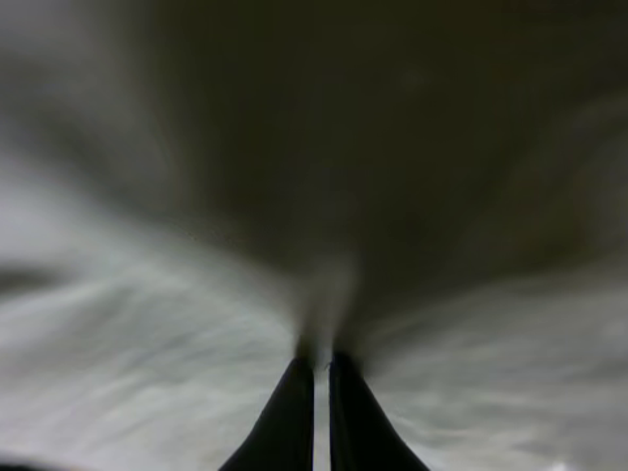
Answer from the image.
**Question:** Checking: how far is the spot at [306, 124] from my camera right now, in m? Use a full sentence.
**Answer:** Relative to the camera, the spot at [306, 124] sits at a depth of 0.061 m.

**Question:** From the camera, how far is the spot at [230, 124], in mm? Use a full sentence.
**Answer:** The depth of the spot at [230, 124] is 63 mm.

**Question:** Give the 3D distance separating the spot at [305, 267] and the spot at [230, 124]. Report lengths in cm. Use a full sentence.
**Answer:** From the spot at [305, 267] to the spot at [230, 124] it is 3.1 cm.

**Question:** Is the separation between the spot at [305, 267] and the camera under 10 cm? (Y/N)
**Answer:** Y

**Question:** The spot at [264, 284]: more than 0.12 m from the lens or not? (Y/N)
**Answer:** N

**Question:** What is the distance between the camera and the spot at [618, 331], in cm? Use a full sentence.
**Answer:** The spot at [618, 331] sits 7.6 cm from the camera.

